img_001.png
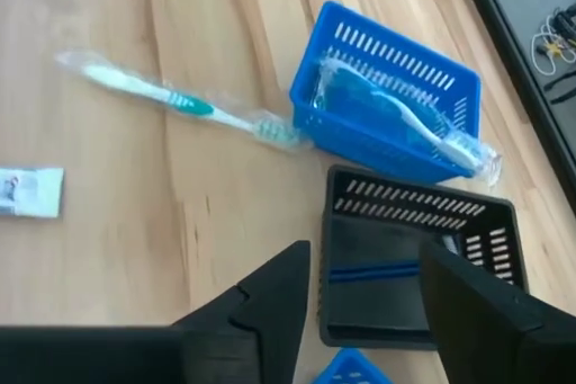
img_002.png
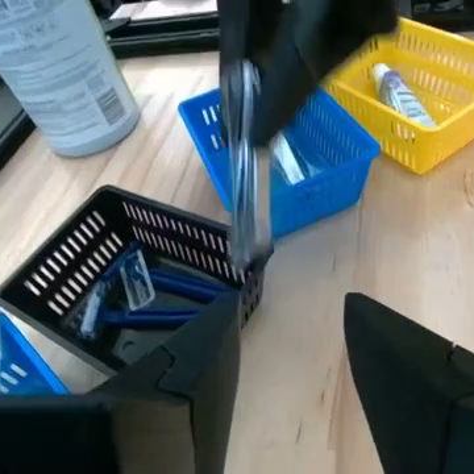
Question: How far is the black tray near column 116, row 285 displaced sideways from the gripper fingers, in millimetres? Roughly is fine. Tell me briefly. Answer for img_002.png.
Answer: Best guess: 114 millimetres to the left.

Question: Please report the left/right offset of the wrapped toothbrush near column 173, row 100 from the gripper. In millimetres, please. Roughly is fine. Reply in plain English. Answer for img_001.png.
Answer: 132 millimetres to the left to line up with the wrapped toothbrush near column 173, row 100.

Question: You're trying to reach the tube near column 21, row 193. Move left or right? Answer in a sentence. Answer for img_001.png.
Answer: I'd say left.

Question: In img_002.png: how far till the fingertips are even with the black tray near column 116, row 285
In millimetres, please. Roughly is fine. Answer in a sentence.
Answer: The black tray near column 116, row 285 is 187 millimetres ahead.

